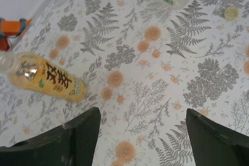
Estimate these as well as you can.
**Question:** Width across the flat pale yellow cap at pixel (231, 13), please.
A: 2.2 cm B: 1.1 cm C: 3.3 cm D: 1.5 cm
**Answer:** C

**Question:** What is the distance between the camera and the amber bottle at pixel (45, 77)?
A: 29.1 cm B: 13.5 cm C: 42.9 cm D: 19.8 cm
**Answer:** A

